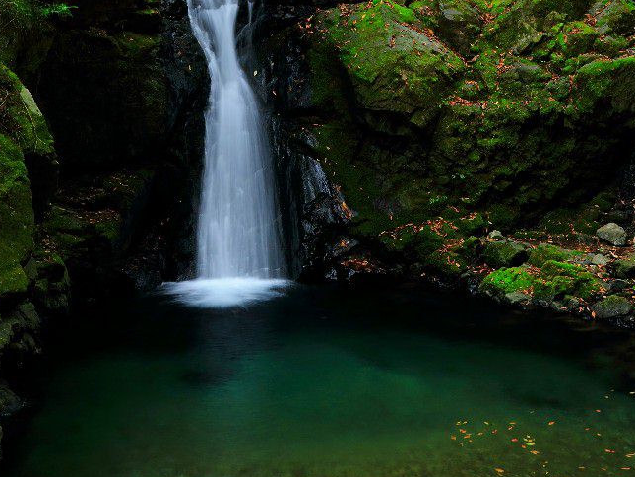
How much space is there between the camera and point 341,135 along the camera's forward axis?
14328mm

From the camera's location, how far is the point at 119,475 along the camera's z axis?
502 cm

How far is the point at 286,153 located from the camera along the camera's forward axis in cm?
1460

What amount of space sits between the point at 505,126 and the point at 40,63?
9992 mm

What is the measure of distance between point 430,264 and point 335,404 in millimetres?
6912

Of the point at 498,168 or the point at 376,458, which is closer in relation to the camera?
the point at 376,458

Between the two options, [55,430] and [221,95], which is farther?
[221,95]

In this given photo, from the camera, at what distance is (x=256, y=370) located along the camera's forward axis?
8.11m

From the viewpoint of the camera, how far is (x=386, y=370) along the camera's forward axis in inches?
319

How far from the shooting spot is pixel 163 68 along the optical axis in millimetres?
12884

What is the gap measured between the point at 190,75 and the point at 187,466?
10809 mm

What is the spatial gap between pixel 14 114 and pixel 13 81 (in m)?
0.48

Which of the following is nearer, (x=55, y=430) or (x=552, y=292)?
(x=55, y=430)

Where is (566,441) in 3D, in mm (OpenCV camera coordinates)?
(2580, 2097, 5764)

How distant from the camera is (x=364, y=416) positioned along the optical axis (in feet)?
21.3

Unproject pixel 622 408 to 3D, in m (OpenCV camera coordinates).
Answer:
(3.62, 2.01, 6.62)

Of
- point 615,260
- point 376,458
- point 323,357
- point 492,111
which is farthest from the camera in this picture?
point 492,111

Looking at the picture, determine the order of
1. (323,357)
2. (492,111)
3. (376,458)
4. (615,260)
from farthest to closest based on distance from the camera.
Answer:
(492,111)
(615,260)
(323,357)
(376,458)

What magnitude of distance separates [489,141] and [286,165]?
5077 millimetres

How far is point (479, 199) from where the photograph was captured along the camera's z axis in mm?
13560

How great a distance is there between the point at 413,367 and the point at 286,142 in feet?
26.6

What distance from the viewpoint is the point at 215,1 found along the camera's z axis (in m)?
15.9

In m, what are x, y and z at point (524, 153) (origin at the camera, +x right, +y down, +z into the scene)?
(4.93, -2.03, 13.34)
